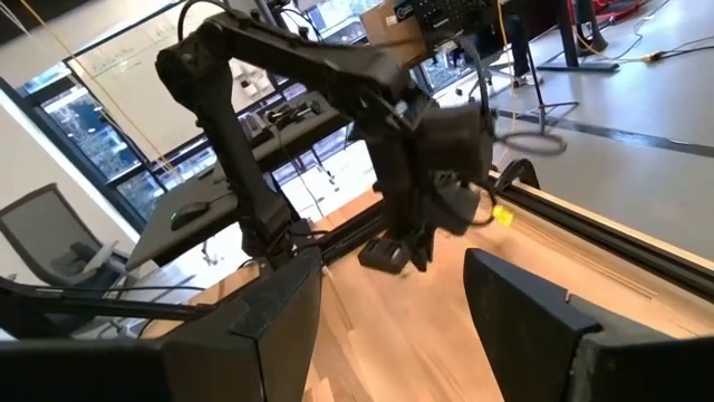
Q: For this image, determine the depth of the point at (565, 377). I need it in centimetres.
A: around 6.1 cm
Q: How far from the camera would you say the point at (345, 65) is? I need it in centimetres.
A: around 35.4 cm
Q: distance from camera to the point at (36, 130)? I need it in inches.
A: around 112.9 in
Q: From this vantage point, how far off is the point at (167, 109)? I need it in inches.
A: around 114.4 in
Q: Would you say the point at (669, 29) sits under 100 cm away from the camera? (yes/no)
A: no
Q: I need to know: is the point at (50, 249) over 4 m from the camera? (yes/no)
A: no
